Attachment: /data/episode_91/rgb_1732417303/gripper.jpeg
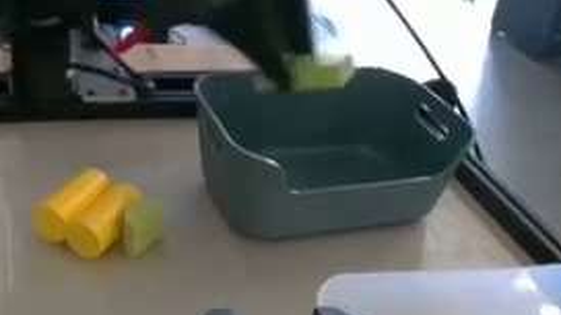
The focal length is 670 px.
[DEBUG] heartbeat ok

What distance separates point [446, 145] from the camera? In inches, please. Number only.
22.0
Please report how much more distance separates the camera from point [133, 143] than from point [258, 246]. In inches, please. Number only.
4.0
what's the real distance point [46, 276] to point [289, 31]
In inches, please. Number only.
8.9
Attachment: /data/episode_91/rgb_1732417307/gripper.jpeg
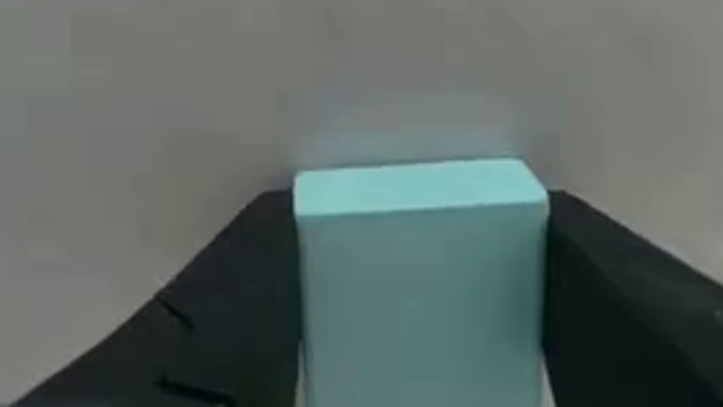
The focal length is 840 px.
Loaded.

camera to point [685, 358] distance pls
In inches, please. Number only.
2.7
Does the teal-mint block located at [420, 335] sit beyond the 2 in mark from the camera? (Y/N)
Y.
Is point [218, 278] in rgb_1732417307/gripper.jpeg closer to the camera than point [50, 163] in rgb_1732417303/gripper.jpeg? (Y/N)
Y.
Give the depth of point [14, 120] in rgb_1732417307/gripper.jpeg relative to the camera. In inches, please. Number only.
4.3
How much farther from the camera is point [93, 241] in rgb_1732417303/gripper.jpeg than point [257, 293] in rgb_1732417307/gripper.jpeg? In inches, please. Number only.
14.4
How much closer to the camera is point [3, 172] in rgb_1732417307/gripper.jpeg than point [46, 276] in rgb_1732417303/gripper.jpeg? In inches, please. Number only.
12.6
